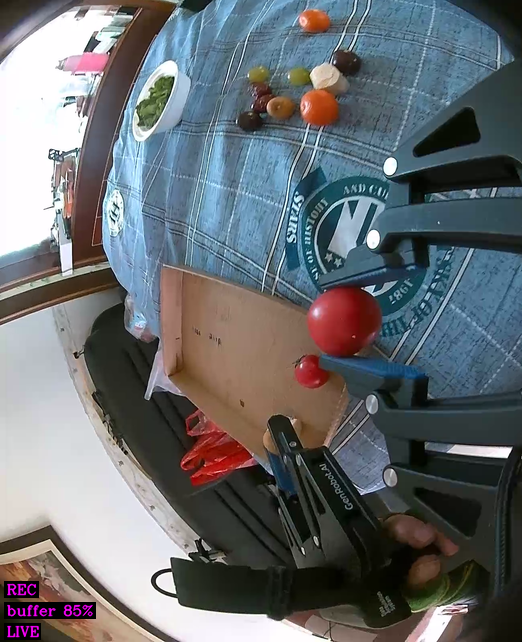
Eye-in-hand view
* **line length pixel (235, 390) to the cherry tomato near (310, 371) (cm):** 15.6
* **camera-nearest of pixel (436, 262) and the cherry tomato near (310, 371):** pixel (436, 262)
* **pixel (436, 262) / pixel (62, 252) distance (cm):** 120.1
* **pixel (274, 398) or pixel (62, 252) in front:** pixel (274, 398)
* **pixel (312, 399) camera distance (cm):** 26.1
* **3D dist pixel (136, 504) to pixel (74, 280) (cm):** 130.5
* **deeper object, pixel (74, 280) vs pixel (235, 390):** pixel (74, 280)
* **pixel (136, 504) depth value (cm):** 91.0
